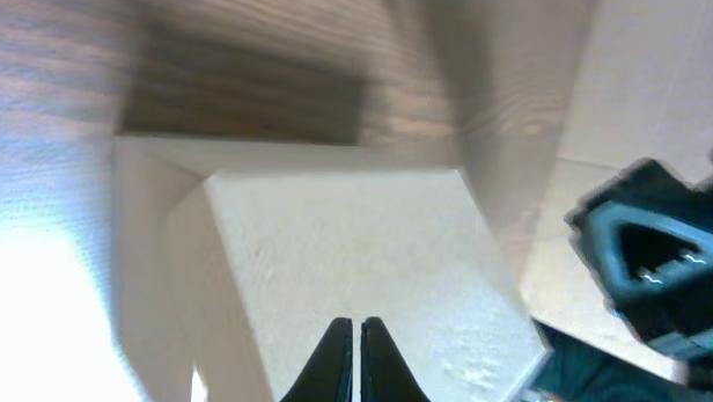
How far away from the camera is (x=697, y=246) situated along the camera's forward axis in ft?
0.60

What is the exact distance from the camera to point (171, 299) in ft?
0.57

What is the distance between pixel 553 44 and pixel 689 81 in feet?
0.89

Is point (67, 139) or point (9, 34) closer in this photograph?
point (9, 34)

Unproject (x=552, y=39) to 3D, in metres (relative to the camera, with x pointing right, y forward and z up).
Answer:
(0.324, 0.618, 0.265)

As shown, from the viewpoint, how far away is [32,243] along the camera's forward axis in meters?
0.18

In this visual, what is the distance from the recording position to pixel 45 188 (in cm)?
17.8

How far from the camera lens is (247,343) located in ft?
0.45

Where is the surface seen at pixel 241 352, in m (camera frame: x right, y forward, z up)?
(-0.043, 0.140, -0.057)

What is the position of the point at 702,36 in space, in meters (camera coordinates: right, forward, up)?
(0.598, 0.651, 0.284)

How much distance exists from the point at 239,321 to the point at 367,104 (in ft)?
0.78

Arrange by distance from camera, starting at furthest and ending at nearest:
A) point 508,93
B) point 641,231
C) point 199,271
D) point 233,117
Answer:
point 508,93 > point 233,117 > point 641,231 > point 199,271

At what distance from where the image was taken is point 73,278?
19.8 cm

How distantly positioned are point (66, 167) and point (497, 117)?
508 mm

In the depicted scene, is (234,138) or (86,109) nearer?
(86,109)

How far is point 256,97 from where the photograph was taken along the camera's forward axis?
24.8 cm

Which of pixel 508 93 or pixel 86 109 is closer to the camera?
pixel 86 109

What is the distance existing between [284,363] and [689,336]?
20.6cm

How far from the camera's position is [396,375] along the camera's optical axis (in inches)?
2.50

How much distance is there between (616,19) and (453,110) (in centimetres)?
52.3

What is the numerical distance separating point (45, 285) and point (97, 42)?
0.12 m

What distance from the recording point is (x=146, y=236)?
7.22 inches

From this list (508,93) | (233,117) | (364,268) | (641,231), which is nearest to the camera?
(364,268)
